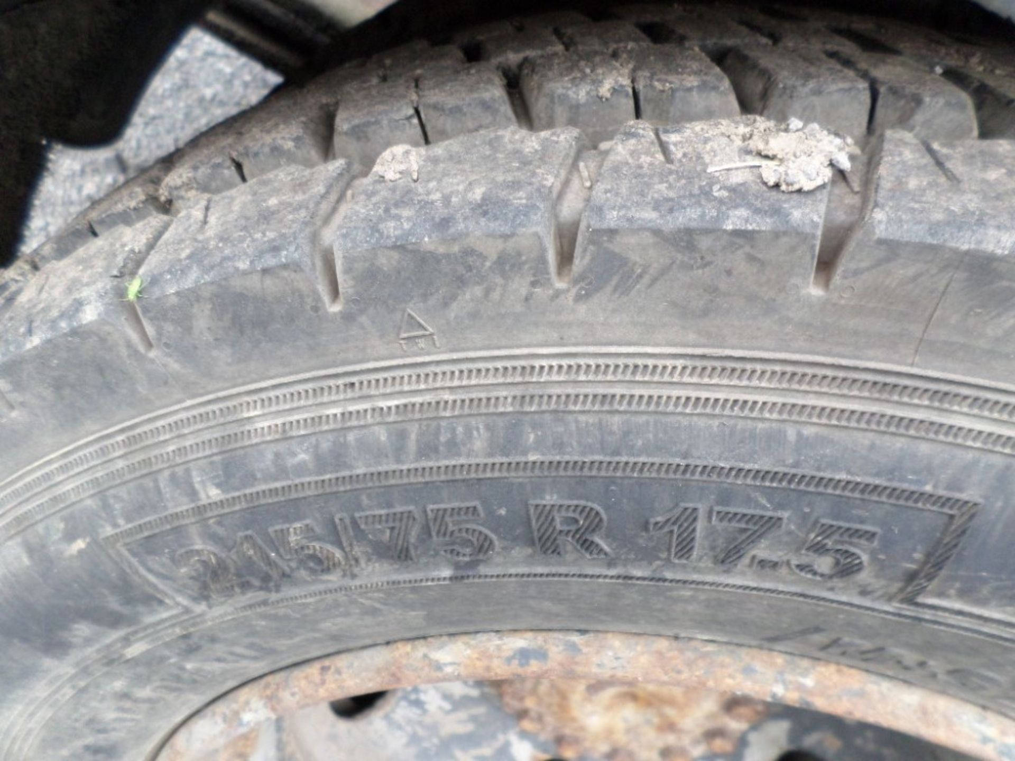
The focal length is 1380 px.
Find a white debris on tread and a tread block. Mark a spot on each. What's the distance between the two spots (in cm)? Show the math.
White debris on tread: at (790, 152), depth ~ 43.0 cm
Tread block: at (695, 232), depth ~ 41.2 cm
Offset in the image plane ~ 4.2 cm
Depth offset = 43.0 - 41.2 = 1.8 cm
Distance = sqrt(offset in the image plane**2 + depth offset**2) = sqrt(4.2**2 + 1.8**2) = 4.6 cm
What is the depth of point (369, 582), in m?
0.49
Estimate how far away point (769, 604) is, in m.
0.48
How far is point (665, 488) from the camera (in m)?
0.45
